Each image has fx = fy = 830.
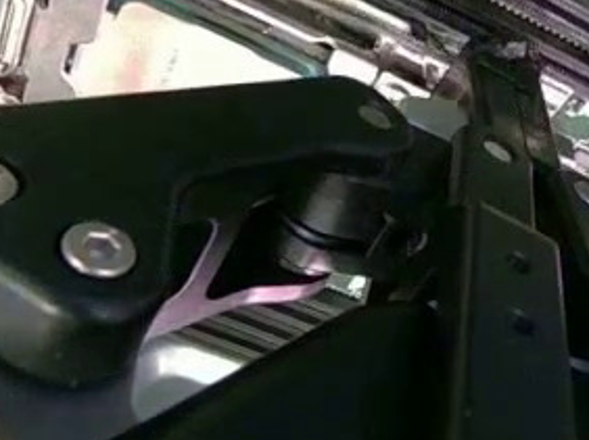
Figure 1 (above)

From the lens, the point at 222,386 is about 74 millimetres away.
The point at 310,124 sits 106 millimetres from the camera.
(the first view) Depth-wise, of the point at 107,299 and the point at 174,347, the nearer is the point at 107,299.
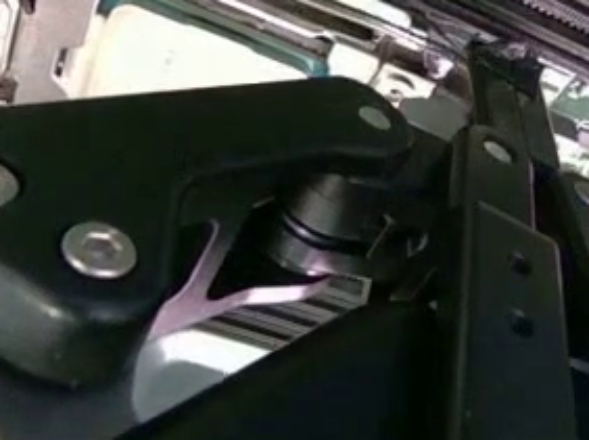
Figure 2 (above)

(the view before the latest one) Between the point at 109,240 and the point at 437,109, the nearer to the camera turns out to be the point at 109,240.
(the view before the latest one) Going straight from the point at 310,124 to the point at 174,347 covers 151 millimetres.
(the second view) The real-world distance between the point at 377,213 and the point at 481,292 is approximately 32 millimetres.
